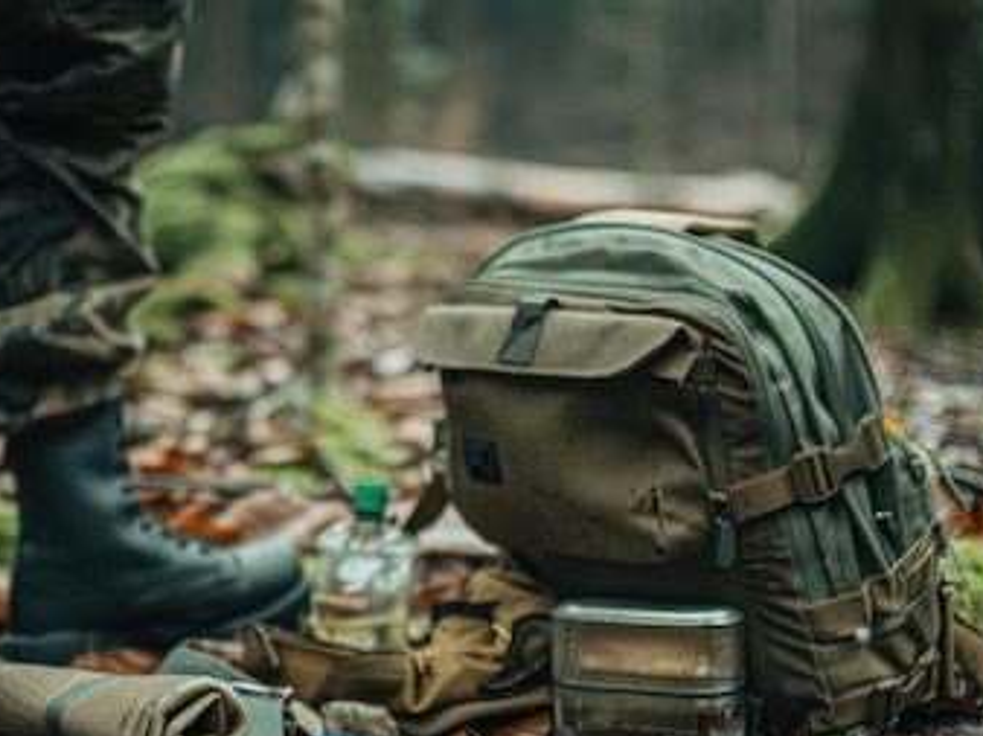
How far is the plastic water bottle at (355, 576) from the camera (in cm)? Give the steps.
Opposite edges: (376, 481), (357, 649)
Physical size ≈ 37.8 cm
Size in pixels = √((376 − 357)² + (649 − 481)²) = 169 px
Focal length ≈ 1760 px
Depth = focal length × physical size ÷ size in pixels = 1760 × 37.8 ÷ 169 = 393.7 cm
